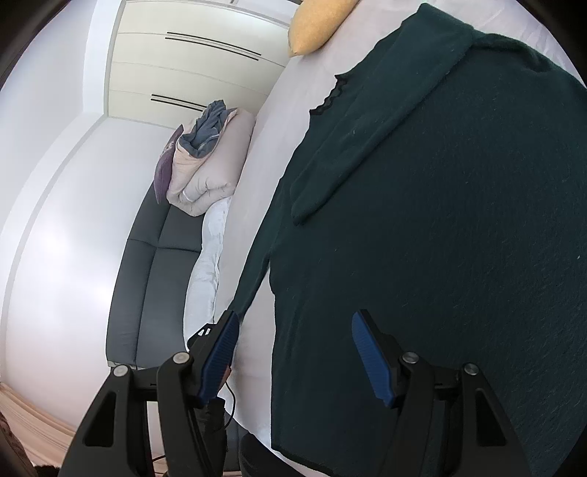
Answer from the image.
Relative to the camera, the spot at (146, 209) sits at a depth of 1.474 m.
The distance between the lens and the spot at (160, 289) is 1.339 m.
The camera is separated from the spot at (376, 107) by 0.202 m.
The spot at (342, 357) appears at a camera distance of 0.189 m.
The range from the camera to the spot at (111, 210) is 1.530 m.
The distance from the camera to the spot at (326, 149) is 0.297 m.
